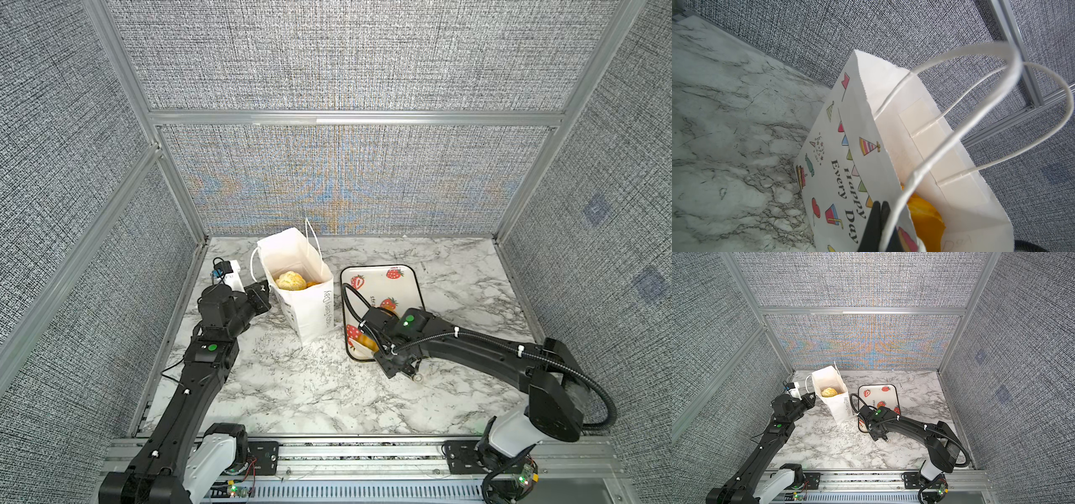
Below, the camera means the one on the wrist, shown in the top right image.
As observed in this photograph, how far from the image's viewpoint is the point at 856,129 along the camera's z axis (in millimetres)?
112

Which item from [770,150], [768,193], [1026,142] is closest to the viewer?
[768,193]

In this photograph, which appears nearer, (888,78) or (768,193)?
(888,78)

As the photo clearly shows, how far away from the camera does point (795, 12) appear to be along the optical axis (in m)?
0.358

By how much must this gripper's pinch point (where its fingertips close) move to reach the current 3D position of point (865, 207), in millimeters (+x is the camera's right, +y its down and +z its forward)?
(-9, 7, 16)

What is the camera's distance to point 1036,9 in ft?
1.292

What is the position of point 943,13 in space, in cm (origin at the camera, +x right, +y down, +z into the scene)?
(18.2, -30.0, 39.0)

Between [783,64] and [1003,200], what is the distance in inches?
40.06

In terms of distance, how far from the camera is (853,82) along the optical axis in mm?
119

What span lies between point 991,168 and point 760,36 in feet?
3.457

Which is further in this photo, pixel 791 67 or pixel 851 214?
pixel 791 67

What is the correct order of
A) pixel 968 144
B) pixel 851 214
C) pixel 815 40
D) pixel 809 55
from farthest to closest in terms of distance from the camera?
pixel 968 144
pixel 809 55
pixel 815 40
pixel 851 214

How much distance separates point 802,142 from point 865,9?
0.357 meters

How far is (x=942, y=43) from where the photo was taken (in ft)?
1.461

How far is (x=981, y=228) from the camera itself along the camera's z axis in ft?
0.554

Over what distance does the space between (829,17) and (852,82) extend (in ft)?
1.202

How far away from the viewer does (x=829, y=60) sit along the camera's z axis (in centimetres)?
44.8

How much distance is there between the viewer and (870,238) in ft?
0.208

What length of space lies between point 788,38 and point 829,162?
1.364 ft

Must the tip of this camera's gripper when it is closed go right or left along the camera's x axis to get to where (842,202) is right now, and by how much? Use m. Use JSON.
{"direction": "left", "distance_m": 0.035}

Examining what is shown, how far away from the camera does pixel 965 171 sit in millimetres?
175

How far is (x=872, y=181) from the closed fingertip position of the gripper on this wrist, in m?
0.017

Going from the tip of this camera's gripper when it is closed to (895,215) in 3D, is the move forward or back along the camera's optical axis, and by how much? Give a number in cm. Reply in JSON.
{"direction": "back", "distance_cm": 2.3}

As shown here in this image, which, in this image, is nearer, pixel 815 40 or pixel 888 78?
pixel 888 78

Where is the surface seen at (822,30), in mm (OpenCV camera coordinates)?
(-157, -258, 390)

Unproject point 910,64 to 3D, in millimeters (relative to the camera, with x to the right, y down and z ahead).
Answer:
(113, -210, 486)

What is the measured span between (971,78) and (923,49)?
24.4 centimetres
